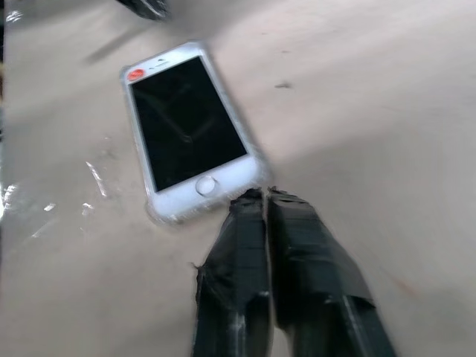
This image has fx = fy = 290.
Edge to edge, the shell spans 6.0 cm.
